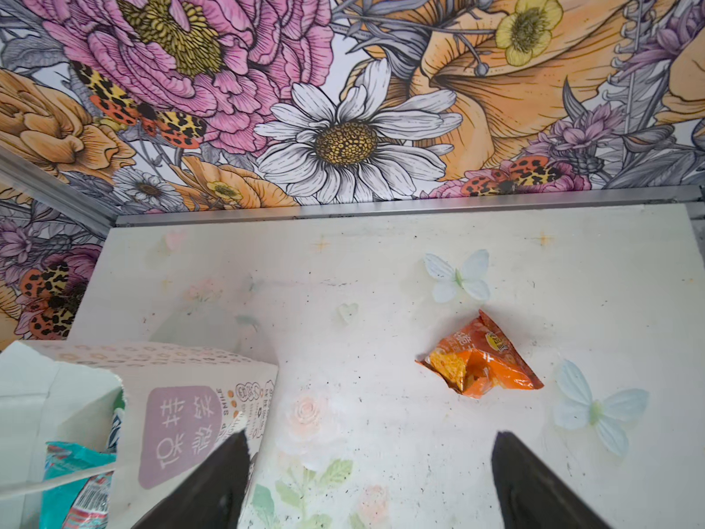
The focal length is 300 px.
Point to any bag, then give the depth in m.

[185, 413], 0.277 m

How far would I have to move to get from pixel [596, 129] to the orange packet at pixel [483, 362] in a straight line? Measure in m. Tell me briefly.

Estimated: 0.328 m.

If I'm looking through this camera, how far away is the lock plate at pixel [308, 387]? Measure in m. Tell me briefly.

I don't see any lock plate in this image.

